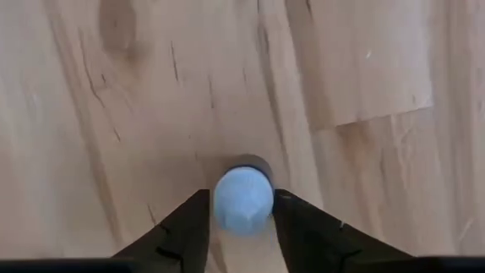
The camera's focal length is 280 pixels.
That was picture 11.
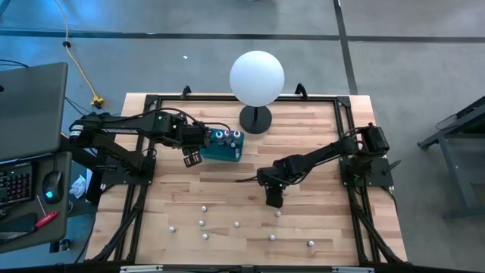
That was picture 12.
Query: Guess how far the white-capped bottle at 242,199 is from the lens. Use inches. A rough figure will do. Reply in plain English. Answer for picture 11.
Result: The white-capped bottle at 242,199 lies at roughly 4 inches from the camera.
